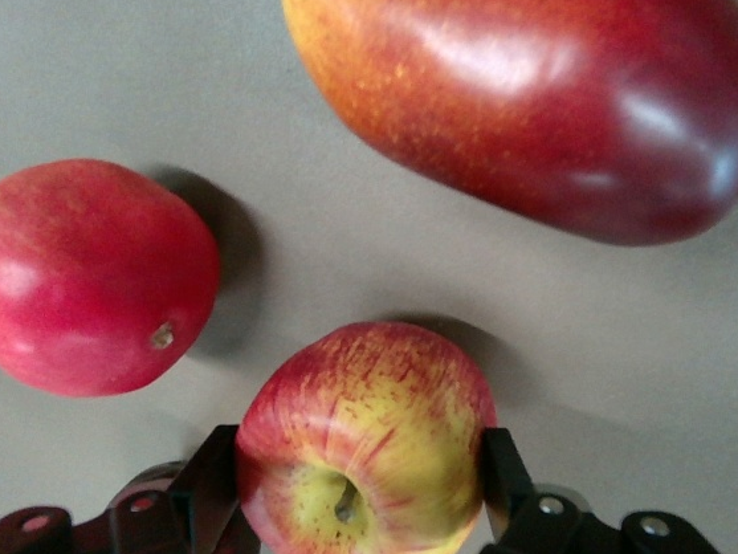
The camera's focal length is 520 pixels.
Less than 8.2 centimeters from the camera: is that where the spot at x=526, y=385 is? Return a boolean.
false

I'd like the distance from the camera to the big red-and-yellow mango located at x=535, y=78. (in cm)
9 centimeters

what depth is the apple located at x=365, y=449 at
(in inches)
5 inches

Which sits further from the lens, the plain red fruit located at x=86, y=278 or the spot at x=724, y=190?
the plain red fruit located at x=86, y=278

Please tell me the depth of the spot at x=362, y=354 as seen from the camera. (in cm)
14 centimeters

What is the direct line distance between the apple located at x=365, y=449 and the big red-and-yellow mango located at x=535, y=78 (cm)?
9 centimeters

